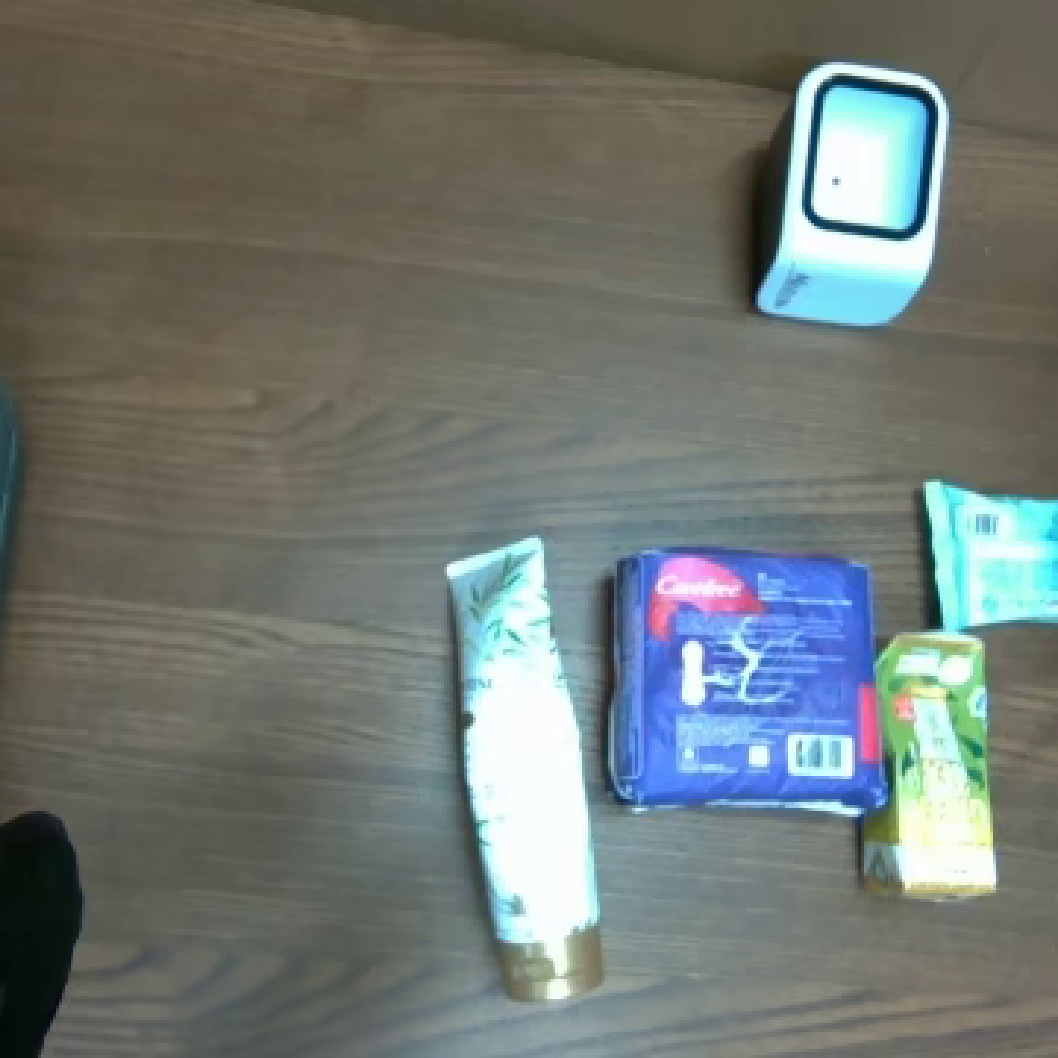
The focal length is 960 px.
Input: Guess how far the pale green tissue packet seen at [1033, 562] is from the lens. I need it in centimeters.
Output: 55.6 cm
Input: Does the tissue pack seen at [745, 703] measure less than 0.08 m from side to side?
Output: No
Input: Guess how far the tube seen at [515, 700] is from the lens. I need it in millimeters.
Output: 448 mm
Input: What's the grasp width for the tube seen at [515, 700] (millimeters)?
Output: 53 mm
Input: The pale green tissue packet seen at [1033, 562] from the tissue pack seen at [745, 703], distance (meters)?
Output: 0.222 m
